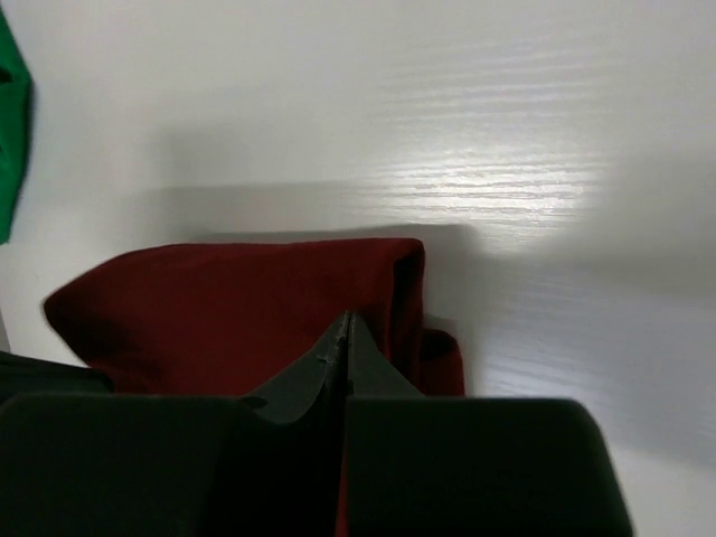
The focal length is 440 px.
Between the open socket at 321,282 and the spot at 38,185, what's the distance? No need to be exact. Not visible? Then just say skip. skip
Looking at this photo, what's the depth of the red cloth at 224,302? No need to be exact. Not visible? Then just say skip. Somewhere near 228 mm.
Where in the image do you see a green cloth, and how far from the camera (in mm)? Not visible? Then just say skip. 9,134, 376 mm
